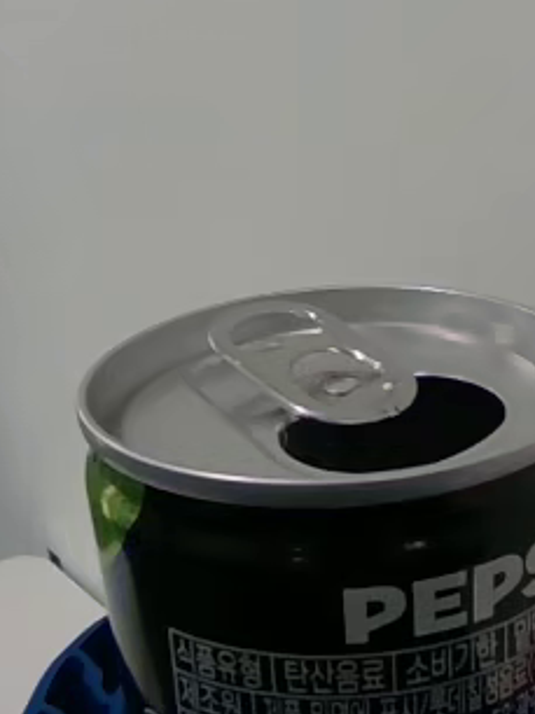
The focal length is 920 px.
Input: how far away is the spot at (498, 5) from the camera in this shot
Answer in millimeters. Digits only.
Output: 288
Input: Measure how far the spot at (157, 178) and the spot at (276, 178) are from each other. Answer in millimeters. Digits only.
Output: 109
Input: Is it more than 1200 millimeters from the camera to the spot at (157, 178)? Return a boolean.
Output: false
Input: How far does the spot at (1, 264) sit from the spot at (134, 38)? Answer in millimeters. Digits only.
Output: 303
